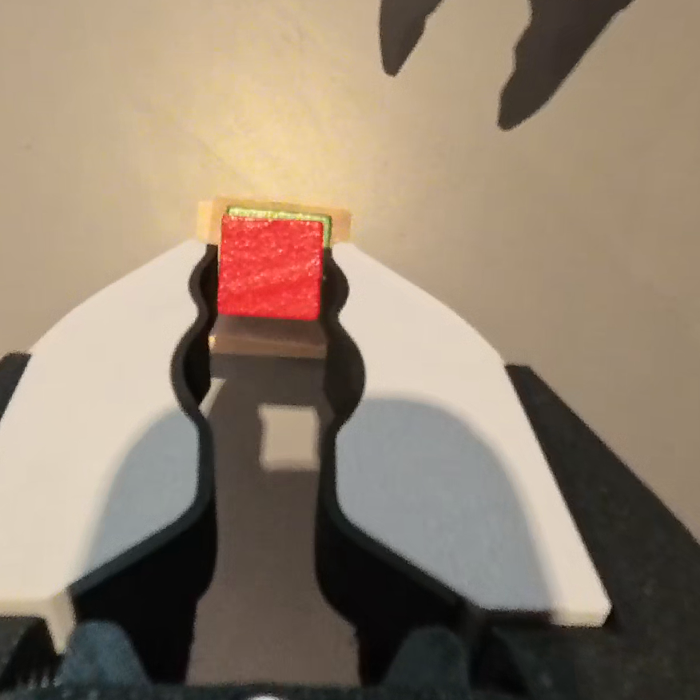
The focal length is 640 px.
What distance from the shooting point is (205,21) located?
0.25m

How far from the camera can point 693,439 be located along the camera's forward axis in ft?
0.92

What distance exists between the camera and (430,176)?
265mm

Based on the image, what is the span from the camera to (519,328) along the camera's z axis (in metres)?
0.27

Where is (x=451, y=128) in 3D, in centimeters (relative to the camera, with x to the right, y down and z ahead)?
(4.0, -9.3, 26.5)

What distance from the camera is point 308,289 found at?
0.410ft

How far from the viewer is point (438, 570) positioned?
70 mm

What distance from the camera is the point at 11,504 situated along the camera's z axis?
6.9 cm

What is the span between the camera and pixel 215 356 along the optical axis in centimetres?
25.9

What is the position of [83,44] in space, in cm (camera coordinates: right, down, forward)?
(-11.2, -12.9, 24.7)

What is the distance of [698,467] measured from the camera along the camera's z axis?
0.922 feet
